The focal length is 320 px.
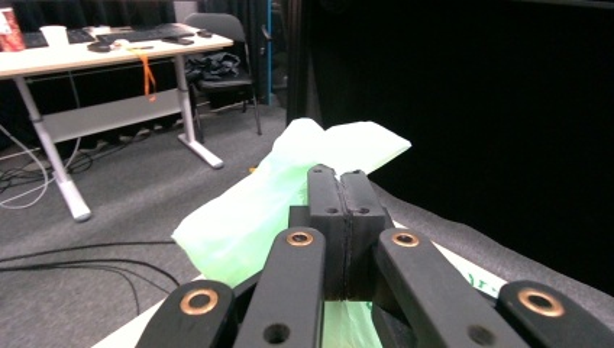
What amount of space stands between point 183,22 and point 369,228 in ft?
7.938

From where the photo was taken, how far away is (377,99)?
4.692ft

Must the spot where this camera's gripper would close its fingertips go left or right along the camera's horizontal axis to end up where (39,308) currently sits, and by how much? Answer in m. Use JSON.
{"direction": "left", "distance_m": 0.981}

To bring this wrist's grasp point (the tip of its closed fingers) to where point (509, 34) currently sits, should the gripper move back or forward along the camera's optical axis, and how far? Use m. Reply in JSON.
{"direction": "forward", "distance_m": 0.902}

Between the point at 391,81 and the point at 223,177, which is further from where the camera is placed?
the point at 223,177

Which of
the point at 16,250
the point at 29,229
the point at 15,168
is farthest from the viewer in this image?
the point at 15,168

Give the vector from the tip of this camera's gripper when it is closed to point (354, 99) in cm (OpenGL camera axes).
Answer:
(22.0, 36.8, -140.5)

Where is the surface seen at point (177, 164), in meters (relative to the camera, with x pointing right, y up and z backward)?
(-0.812, 0.060, -1.973)

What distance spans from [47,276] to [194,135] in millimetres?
1237

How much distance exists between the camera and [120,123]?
1849 mm

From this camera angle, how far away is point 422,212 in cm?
158.5

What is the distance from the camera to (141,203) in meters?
1.650

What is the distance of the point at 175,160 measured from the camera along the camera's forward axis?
2015mm

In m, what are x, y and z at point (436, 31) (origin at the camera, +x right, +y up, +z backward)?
(0.478, 0.525, -1.149)

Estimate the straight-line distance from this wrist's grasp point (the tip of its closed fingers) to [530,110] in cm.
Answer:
123.4

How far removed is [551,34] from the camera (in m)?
0.951

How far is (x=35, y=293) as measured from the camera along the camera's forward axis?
3.879 feet

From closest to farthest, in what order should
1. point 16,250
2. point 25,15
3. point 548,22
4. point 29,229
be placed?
point 548,22 < point 16,250 < point 29,229 < point 25,15

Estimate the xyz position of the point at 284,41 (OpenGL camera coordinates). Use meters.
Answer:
(-0.170, 1.025, -2.424)

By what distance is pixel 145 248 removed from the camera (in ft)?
4.600

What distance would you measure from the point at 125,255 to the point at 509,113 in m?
1.629

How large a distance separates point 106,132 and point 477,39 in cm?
216.6

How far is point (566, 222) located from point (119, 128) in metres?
2.485

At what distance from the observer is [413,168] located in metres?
1.458

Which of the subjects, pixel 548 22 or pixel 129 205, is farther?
pixel 129 205

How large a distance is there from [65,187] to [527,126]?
2132 millimetres
